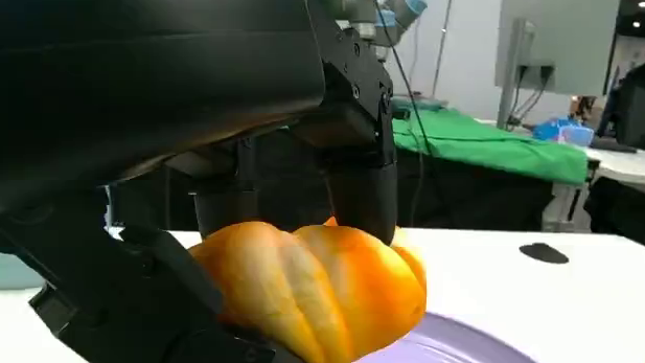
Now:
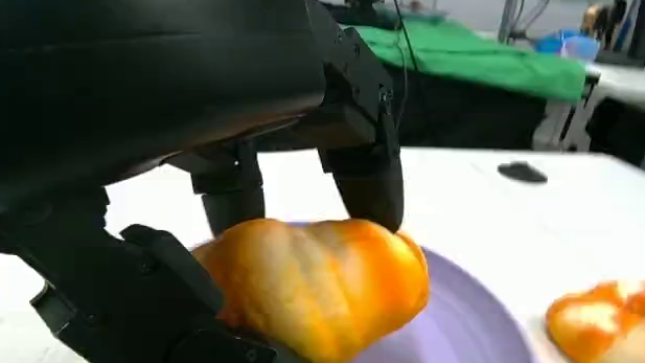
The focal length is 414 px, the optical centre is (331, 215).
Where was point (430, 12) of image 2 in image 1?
[431, 101]
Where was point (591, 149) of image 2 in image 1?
[595, 229]
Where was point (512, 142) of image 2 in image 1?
[522, 223]
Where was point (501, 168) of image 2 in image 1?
[522, 249]
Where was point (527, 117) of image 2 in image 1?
[536, 199]
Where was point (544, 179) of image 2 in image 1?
[565, 259]
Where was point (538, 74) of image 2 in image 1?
[544, 159]
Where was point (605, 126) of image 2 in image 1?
[605, 206]
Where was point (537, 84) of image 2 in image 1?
[543, 168]
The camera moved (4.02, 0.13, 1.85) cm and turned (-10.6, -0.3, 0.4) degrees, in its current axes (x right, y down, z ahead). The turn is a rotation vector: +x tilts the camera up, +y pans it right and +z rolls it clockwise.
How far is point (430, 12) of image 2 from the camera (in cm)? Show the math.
Match in image 1: (431, 101)
Lens distortion: small
Without the rotation = (431, 101) rotated by (10.6, 0.3, -0.4) degrees = (440, 12)
Parallax in x = 440 - 430 = 10 px
Pixels from centre = 440 - 331 = 109 px
Depth = (focal length * move right - pixels from centre * move ahead) / parallax = (414 * 4.02 - 109 * 1.85) / 10 = (1664.28 - 201.65) / 10 = 1462.63 / 10 = 146.3 cm
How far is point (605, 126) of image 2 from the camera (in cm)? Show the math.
Match in image 1: (605, 206)
Lens distortion: small
Without the rotation = (605, 206) rotated by (10.6, 0.3, -0.4) degrees = (614, 126)
Parallax in x = 614 - 605 = 9 px, too small to triangulate
Estimated depth ~ 139.7 cm
